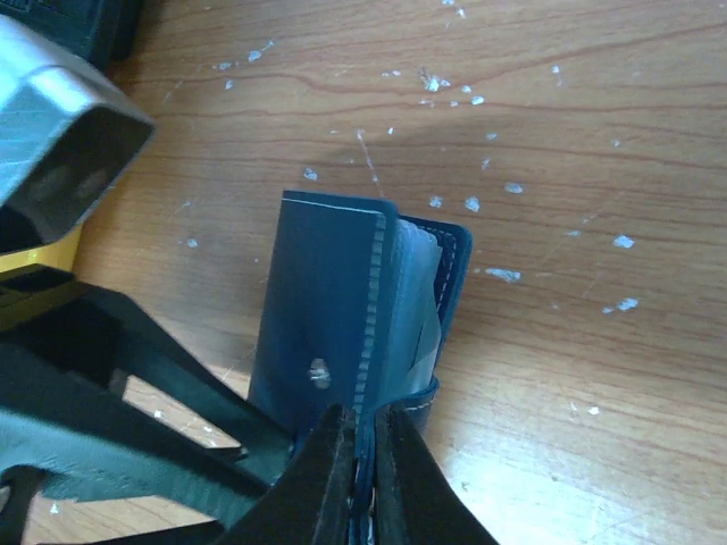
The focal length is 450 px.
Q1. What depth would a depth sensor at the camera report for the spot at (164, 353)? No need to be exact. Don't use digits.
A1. five inches

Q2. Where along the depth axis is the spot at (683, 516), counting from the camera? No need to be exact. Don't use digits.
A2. five inches

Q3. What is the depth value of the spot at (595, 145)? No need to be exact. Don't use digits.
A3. five inches

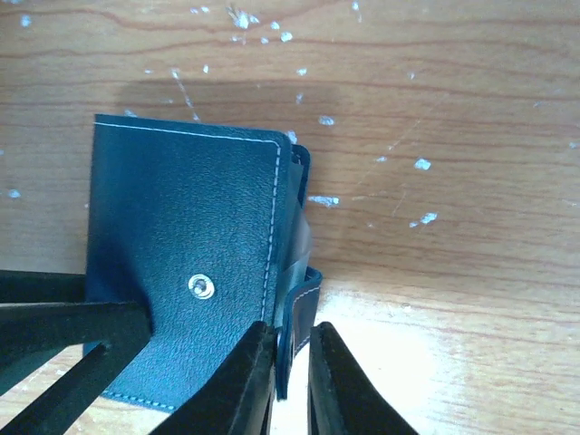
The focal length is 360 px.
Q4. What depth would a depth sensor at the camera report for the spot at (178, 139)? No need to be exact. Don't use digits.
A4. four inches

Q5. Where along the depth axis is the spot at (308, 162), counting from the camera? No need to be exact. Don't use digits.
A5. five inches

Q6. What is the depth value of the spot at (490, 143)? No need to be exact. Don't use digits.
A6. four inches

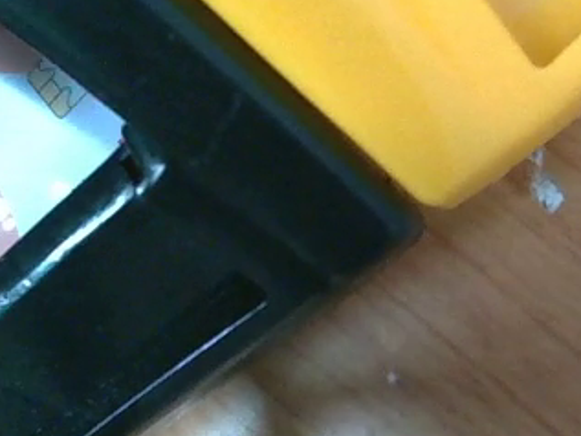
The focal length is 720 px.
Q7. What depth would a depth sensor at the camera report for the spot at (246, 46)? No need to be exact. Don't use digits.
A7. three inches

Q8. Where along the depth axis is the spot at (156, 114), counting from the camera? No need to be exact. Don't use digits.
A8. three inches

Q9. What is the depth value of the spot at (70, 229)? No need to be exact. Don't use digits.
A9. three inches

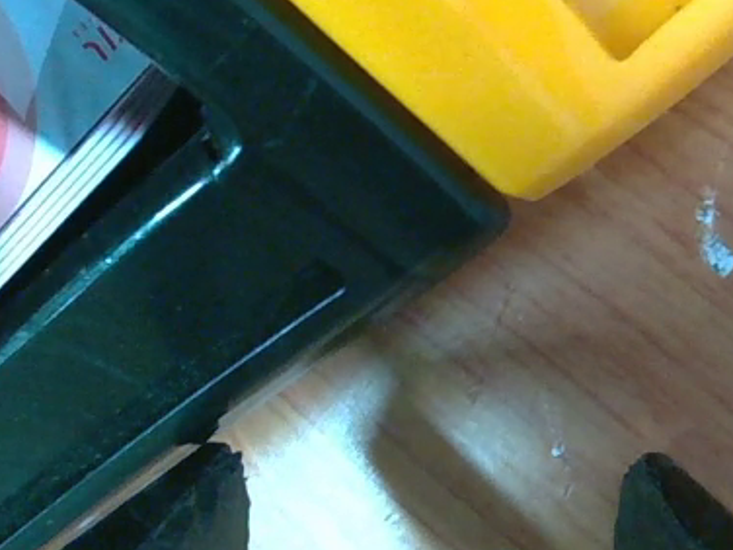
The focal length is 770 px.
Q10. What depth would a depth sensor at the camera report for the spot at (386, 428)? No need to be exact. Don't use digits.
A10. four inches

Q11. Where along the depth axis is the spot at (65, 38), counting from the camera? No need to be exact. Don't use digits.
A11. five inches

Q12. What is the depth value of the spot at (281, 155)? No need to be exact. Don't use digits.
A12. three inches

